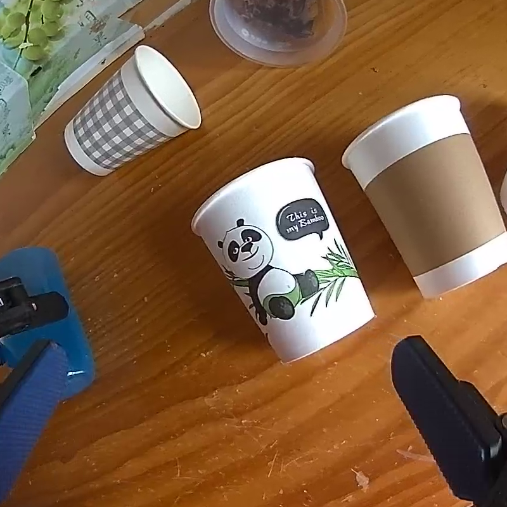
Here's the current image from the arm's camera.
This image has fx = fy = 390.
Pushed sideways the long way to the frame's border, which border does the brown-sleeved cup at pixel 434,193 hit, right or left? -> Left
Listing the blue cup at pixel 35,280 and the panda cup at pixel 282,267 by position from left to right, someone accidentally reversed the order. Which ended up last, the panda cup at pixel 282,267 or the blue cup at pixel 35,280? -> The blue cup
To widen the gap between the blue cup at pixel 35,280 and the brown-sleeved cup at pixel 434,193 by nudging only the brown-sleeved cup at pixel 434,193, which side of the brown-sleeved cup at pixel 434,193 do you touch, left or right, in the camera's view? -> Left
